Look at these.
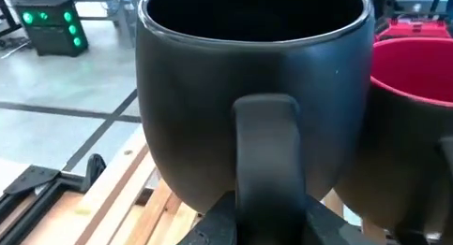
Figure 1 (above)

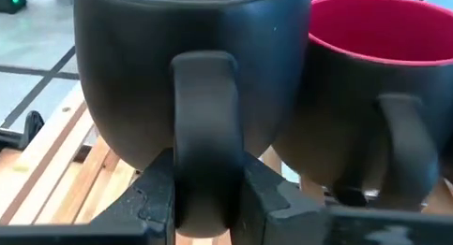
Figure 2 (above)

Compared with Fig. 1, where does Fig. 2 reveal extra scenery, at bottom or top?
bottom
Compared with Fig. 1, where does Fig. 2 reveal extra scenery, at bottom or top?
bottom
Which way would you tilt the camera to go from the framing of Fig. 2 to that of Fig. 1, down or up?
up
